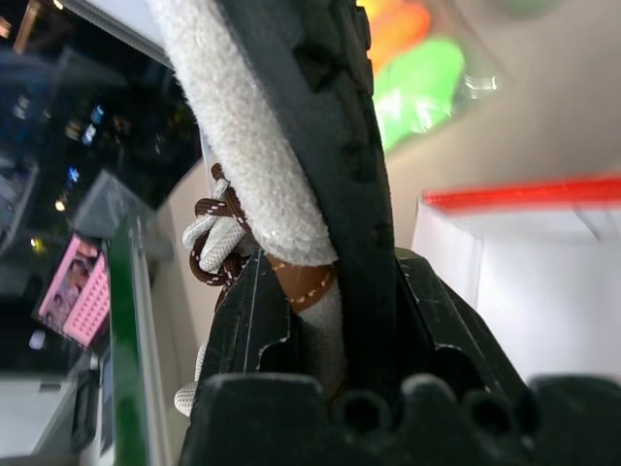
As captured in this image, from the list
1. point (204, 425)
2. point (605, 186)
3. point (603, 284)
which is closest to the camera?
point (204, 425)

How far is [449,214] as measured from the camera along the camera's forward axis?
0.228 metres

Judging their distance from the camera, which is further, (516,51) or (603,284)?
(516,51)

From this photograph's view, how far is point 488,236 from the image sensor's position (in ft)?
0.881

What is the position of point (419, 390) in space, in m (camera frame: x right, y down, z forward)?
(0.018, 0.026, 0.060)

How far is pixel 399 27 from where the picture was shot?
34.7 cm

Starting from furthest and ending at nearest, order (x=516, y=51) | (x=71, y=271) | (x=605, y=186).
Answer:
(x=71, y=271)
(x=516, y=51)
(x=605, y=186)

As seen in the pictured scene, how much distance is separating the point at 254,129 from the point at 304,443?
4.8 cm

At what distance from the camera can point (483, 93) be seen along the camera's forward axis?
304 mm

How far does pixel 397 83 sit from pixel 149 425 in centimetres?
43.5

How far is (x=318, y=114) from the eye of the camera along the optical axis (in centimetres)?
6.2

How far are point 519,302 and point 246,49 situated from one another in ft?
0.808

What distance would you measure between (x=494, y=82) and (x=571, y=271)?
160 millimetres

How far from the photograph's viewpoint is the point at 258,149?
63 millimetres

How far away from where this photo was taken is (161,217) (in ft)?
2.467

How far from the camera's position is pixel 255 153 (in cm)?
6.3

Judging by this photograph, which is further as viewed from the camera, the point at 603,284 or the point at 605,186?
the point at 603,284

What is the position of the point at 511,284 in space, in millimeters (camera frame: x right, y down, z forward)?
(134, 36, 250)

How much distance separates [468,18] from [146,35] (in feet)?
1.819

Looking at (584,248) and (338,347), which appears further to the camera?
(584,248)

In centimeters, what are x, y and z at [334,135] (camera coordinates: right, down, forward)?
(0.4, -1.6, 6.3)

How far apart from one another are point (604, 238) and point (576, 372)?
76mm

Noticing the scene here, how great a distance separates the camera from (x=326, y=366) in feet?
0.216
